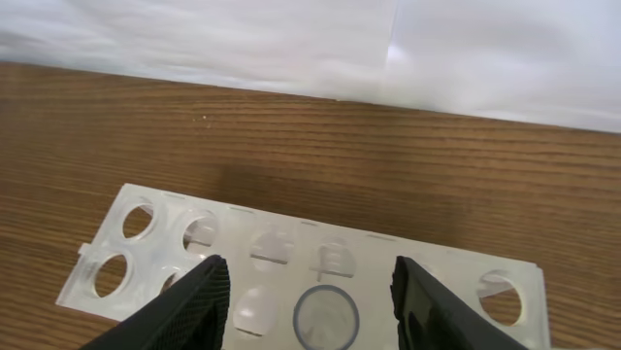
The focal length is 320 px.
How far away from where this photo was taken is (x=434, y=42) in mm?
215

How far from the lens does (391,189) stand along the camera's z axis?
0.237m

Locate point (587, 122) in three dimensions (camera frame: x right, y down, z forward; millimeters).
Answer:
(216, -43, 244)

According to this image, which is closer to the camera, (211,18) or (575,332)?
(575,332)

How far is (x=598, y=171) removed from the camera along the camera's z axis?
233 millimetres

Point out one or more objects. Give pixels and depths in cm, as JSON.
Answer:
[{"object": "rack", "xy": [290, 262], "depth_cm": 12.8}]

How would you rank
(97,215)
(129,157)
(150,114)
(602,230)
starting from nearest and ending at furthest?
(602,230), (97,215), (129,157), (150,114)

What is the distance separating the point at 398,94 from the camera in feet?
0.859

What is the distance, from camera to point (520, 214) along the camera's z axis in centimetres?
22.3

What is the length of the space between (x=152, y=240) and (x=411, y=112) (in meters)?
0.221

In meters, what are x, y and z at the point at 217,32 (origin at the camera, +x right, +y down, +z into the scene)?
(-0.072, -0.114, 0.248)

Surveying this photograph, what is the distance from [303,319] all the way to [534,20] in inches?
8.43

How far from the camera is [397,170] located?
24.4 centimetres

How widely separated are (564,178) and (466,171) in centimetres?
7.0

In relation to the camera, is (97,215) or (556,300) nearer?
(556,300)

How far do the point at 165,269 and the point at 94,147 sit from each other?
20.4cm

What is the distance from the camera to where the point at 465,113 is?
26.3cm

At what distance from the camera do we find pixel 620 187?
227mm
